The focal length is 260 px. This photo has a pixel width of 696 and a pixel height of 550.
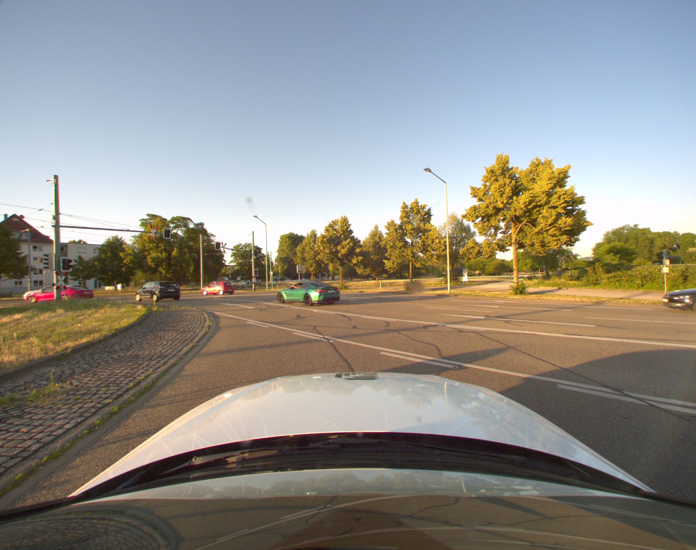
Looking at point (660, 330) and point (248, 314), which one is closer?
point (660, 330)

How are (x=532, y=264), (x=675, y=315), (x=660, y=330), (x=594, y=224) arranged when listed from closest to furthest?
(x=660, y=330), (x=675, y=315), (x=594, y=224), (x=532, y=264)

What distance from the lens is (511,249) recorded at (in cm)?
2014

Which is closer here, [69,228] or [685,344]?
[685,344]

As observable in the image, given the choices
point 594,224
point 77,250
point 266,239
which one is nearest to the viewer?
point 594,224

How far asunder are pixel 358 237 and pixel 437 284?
11876 mm

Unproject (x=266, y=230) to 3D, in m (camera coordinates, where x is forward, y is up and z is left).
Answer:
(37.59, 6.11, 12.49)

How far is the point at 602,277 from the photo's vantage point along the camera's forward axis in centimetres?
2416

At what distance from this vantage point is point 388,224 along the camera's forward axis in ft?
83.4

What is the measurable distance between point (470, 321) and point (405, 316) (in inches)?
93.7

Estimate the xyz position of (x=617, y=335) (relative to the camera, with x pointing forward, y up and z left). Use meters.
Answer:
(6.52, -1.53, -6.63)

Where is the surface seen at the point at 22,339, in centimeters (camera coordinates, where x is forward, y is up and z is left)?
(599, -151, 759)

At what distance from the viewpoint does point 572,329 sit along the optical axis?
24.0 ft

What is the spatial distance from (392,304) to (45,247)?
296ft

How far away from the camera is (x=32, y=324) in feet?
27.6

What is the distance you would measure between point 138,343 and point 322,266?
130ft

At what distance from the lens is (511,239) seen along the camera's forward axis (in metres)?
19.9

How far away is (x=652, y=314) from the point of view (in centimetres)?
988

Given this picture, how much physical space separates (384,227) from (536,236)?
12623 mm

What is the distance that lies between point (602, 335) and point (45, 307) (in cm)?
2375

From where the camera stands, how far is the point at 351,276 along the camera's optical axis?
78.6 metres

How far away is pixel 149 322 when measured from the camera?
356 inches

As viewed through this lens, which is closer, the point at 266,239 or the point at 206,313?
the point at 206,313
